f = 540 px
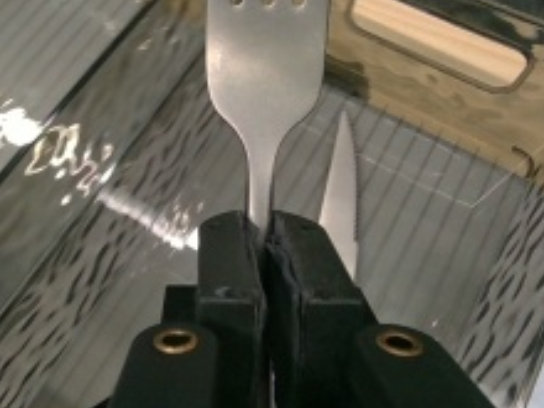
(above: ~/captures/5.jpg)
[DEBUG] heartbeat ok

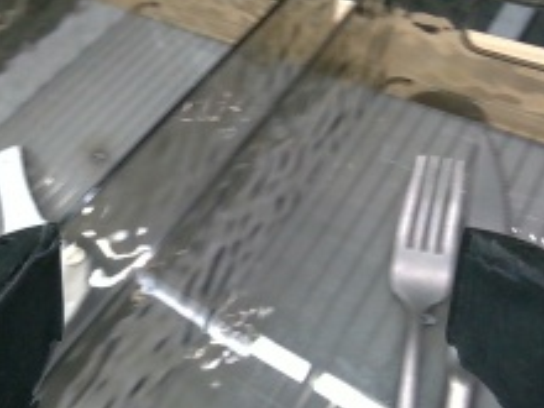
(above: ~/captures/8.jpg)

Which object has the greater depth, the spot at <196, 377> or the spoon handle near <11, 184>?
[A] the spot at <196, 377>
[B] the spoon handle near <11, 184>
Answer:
[B] the spoon handle near <11, 184>
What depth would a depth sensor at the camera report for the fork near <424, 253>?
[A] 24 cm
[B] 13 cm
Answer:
[A] 24 cm
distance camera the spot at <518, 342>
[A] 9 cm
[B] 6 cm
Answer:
[A] 9 cm
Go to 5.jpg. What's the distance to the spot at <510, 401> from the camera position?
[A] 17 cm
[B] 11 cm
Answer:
[A] 17 cm
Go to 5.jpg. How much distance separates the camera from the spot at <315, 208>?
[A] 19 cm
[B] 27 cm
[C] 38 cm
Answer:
[B] 27 cm
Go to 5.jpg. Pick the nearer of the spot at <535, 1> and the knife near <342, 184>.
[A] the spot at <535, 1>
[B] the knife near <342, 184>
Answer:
[B] the knife near <342, 184>
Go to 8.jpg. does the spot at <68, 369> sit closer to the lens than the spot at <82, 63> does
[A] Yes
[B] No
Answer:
[A] Yes
